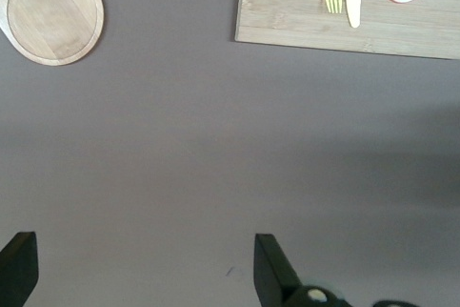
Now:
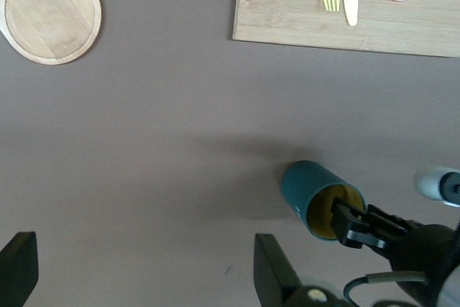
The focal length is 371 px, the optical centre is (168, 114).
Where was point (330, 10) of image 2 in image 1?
[333, 12]
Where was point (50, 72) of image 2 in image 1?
[53, 73]
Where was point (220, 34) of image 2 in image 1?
[222, 36]
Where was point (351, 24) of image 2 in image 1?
[354, 26]
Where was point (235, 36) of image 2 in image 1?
[237, 38]
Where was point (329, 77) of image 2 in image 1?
[331, 79]
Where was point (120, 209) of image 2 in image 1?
[121, 210]
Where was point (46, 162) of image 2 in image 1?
[47, 163]
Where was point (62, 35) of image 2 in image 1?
[64, 36]
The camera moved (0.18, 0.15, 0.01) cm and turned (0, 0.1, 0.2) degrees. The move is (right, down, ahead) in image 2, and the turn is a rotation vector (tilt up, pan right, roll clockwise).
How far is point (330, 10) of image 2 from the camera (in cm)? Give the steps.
Match in image 1: (333, 12)
Lens distortion: small
Corrected for the turn = (333, 12) rotated by (0, -0.1, -0.2) degrees = (332, 12)
Shift in x = 332 - 330 = 2 px, too small to triangulate
Depth by eye ≈ 50.0 cm
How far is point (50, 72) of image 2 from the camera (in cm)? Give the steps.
Match in image 1: (53, 73)
Lens distortion: small
Corrected for the turn = (53, 73) rotated by (0, -0.1, -0.2) degrees = (52, 73)
Shift in x = 52 - 50 = 2 px, too small to triangulate
Depth by eye ≈ 51.7 cm
